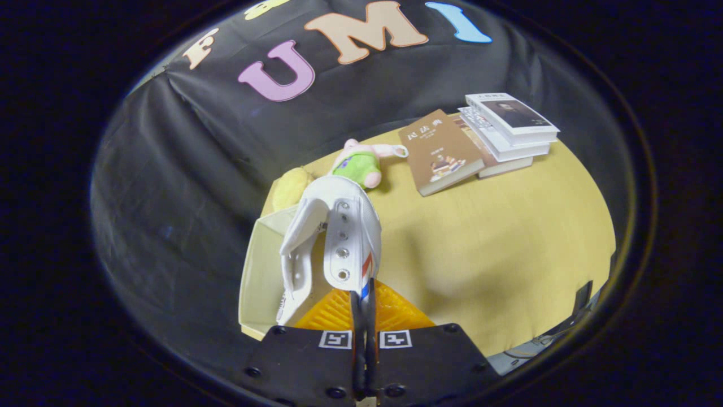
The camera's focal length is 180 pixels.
### Please report the distance between the lens and pixel <240, 300>. Measure in inches. A rough figure will do. Just the number.
10

### Report the point-to-point distance between pixel <470, 266> and pixel <240, 300>. Measure in inches. A rough figure will do. Just the number.
18

### What's the z-distance of pixel <266, 281> from the camera, in inches? A rough figure will do. Just the number.
13

